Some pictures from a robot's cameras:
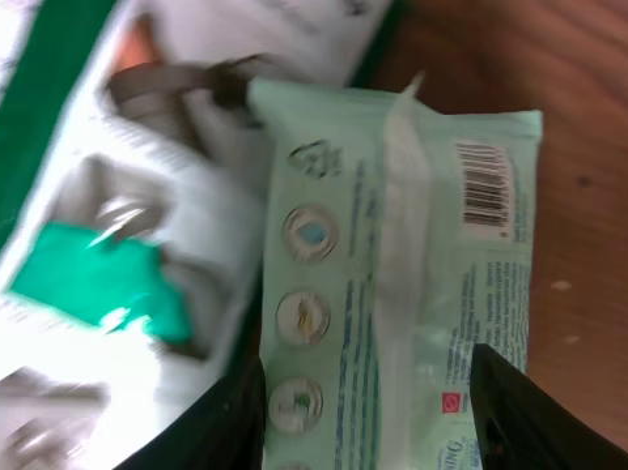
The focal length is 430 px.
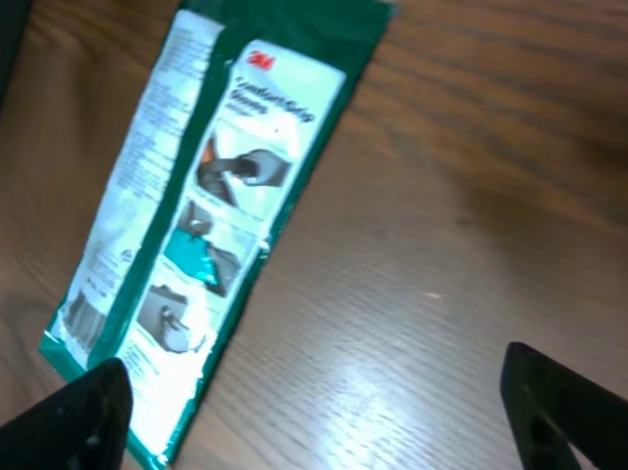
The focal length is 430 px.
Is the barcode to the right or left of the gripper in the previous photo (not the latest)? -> right
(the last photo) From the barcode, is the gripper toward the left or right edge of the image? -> right
